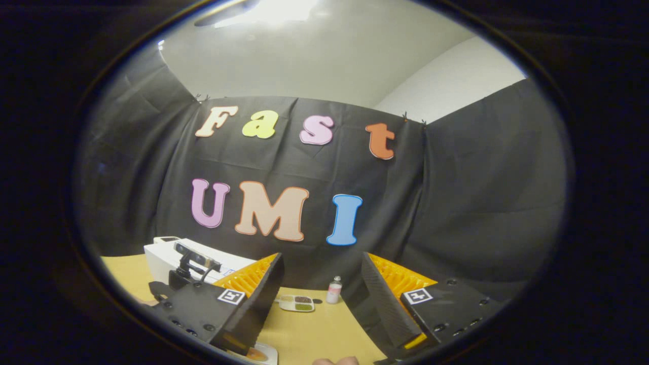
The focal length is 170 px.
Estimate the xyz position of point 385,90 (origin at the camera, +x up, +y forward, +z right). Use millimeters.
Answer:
(1513, 1816, 834)

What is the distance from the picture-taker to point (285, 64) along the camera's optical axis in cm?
145.3

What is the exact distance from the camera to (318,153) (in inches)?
35.83

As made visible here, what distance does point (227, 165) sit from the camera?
2.696 feet

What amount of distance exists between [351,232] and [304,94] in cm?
221.7

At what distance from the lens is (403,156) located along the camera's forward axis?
3.081 feet

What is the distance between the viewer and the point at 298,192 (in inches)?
33.28

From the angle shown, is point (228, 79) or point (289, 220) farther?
point (228, 79)

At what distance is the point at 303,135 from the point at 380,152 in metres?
0.476

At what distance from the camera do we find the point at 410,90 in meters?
1.337

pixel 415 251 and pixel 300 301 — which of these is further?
pixel 415 251

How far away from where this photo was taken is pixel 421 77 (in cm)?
117.0

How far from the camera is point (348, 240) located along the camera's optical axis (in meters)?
0.829

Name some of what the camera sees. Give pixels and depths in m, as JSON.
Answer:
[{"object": "food tray", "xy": [296, 302], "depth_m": 0.564}, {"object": "small bottle", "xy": [334, 290], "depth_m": 0.616}]

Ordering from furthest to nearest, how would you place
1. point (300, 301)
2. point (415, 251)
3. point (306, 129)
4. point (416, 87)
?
point (416, 87) > point (306, 129) > point (415, 251) > point (300, 301)

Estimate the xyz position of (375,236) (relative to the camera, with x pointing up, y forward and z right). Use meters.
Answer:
(-0.320, 0.832, 0.278)

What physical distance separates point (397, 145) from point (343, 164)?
0.418m

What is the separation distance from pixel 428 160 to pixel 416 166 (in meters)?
0.104
